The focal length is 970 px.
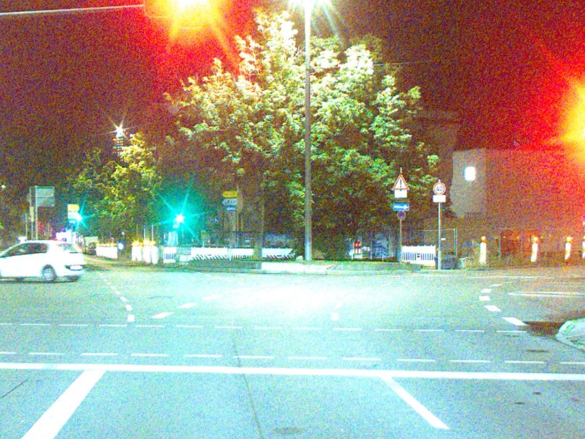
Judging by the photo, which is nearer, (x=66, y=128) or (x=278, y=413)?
(x=278, y=413)

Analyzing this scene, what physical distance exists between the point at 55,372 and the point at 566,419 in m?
5.69

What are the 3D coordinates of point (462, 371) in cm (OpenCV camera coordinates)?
(201, 172, 1161)

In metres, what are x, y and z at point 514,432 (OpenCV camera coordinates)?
(1.80, 1.65, 7.97)

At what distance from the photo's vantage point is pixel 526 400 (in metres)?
9.58

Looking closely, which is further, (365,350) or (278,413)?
(365,350)

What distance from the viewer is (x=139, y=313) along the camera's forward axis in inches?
794

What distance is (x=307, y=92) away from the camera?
45376mm

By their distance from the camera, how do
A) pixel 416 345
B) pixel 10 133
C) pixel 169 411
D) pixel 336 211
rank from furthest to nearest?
pixel 10 133, pixel 336 211, pixel 416 345, pixel 169 411

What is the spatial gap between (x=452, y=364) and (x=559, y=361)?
1.52 m

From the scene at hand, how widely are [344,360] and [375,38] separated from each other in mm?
41579

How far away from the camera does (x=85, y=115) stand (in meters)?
65.1

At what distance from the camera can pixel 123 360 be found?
12.3 metres

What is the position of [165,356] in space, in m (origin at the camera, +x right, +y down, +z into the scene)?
(-1.67, 1.72, 12.66)

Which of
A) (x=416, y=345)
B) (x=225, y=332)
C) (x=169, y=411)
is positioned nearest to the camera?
(x=169, y=411)

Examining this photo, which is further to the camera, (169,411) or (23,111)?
(23,111)

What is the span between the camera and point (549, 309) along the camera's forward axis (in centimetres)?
2105

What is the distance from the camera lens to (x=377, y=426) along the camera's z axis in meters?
8.19

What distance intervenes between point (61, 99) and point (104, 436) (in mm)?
61264

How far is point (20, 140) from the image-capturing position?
6438 cm

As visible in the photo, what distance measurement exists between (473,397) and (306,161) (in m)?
35.8

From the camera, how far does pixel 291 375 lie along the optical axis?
11.0m

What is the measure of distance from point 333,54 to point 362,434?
44.1 m
